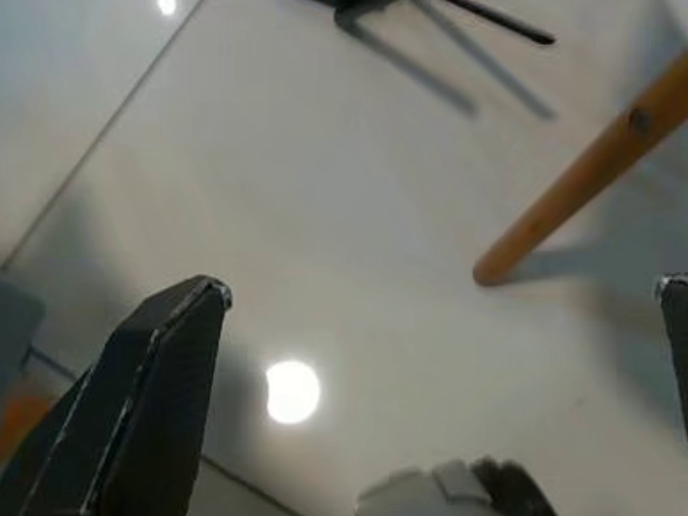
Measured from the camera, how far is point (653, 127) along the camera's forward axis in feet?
1.183

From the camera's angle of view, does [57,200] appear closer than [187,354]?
No

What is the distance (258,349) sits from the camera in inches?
23.69

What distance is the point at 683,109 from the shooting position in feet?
1.103

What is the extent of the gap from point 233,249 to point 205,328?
54.0 cm

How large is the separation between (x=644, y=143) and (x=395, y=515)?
236mm

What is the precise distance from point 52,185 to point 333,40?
29.8 cm

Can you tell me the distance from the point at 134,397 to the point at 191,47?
697 millimetres

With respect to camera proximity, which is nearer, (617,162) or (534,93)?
(617,162)

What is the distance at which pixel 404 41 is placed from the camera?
70.8cm

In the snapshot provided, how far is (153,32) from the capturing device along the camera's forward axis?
0.734 meters

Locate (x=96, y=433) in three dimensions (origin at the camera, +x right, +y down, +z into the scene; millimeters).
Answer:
(-24, 17, 74)

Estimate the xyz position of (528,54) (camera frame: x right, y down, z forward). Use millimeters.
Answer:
(179, -198, 690)

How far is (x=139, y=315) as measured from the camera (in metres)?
0.092

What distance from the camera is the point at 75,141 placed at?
2.302ft

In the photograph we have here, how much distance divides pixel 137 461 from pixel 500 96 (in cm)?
64.4

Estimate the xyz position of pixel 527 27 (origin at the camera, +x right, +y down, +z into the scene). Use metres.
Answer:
(0.178, -0.226, 0.693)

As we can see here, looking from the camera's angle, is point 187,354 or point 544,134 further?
point 544,134

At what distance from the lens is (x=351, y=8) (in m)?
0.722

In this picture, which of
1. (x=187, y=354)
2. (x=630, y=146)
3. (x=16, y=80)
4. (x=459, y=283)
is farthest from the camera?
(x=16, y=80)

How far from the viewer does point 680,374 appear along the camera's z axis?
101 millimetres

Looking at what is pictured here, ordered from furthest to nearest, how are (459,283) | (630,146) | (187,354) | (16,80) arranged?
(16,80), (459,283), (630,146), (187,354)

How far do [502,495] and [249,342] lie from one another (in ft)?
1.202
